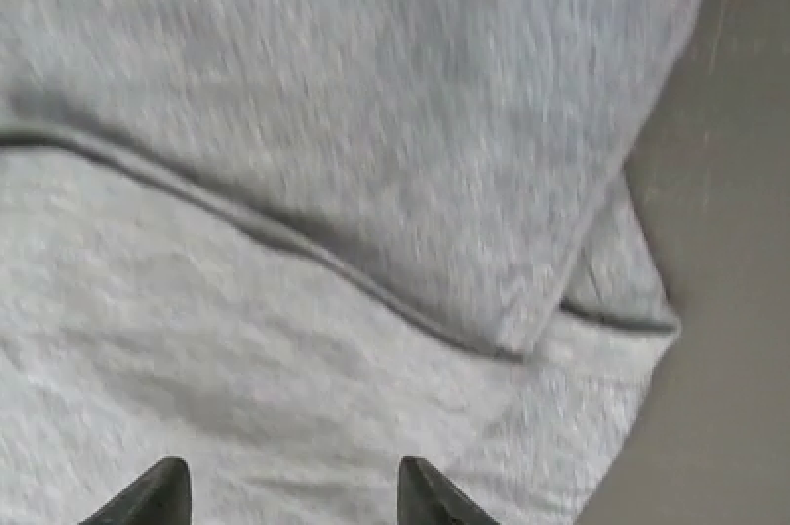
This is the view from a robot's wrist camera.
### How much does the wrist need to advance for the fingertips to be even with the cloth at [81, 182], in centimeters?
10.7 cm from the fingertips.

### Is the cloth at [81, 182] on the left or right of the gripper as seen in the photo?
Should be left.

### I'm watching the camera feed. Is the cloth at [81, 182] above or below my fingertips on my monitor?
The cloth at [81, 182] appears above the fingertips in the photo.

